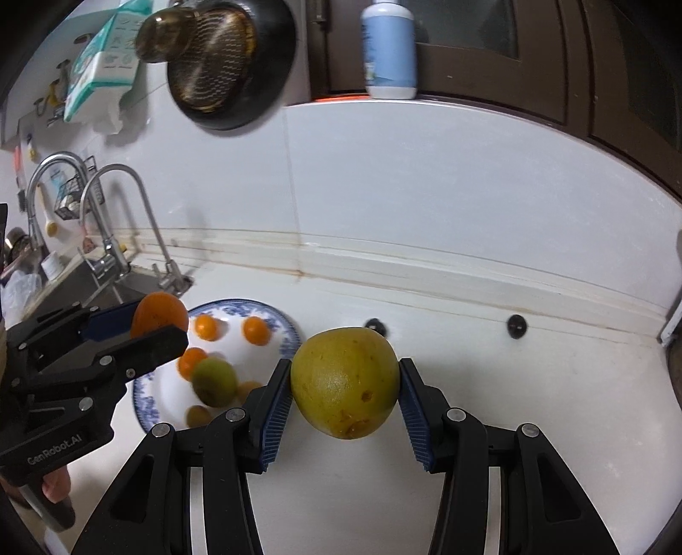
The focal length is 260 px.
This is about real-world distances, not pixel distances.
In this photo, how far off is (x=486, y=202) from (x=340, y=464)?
0.312 meters

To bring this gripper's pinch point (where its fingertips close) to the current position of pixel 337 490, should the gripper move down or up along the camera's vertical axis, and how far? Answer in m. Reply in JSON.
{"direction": "down", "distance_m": 0.124}

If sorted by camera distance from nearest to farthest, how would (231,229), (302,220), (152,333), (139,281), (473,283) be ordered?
1. (152,333)
2. (473,283)
3. (302,220)
4. (231,229)
5. (139,281)

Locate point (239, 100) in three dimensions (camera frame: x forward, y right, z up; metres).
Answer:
(0.237, -0.127, 0.233)

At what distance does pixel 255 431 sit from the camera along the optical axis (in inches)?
2.88

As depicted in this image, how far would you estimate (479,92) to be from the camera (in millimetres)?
229

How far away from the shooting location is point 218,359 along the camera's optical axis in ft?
0.747

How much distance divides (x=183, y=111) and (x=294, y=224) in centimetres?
25.5

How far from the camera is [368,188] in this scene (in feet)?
0.997

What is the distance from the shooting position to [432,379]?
0.824 feet

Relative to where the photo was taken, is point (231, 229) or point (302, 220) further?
point (231, 229)

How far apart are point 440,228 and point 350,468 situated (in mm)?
281

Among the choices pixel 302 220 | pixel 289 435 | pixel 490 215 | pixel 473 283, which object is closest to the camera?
pixel 289 435

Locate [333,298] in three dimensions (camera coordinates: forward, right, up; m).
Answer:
(0.358, -0.015, -0.007)

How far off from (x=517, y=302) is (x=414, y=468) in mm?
260

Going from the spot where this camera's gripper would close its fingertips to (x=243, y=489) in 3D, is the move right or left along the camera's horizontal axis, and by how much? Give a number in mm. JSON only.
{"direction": "left", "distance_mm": 28}

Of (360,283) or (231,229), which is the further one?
(231,229)

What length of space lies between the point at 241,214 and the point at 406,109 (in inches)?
11.42

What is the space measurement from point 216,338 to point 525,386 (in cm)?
37.0

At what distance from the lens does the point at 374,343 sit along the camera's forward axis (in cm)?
10.7

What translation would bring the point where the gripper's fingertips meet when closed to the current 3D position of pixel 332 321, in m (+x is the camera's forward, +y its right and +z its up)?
(0.195, -0.016, 0.002)

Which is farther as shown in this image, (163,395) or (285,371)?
(163,395)

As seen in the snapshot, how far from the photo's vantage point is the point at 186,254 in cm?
46.7

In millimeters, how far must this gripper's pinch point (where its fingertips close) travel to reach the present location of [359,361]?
33

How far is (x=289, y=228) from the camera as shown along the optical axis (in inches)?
14.89

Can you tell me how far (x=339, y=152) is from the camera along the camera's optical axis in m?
0.284

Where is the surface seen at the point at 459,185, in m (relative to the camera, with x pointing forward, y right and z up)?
(0.263, 0.132, 0.124)
